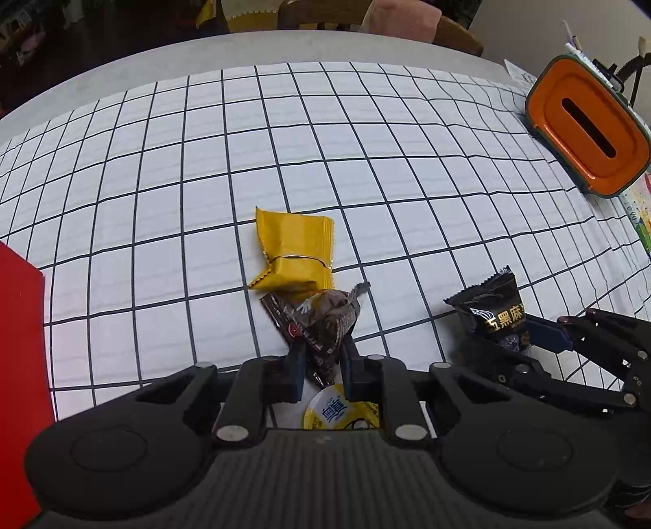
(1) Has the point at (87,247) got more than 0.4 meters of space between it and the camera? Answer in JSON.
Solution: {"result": false}
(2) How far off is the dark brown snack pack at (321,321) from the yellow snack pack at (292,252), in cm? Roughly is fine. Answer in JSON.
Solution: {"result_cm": 5}
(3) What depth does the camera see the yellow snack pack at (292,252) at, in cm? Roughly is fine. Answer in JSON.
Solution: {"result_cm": 17}
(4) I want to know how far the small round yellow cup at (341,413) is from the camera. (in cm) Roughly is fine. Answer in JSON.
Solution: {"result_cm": 15}
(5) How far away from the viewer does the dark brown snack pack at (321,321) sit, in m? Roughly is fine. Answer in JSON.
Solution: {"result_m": 0.14}
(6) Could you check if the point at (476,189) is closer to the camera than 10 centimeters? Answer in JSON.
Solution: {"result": false}
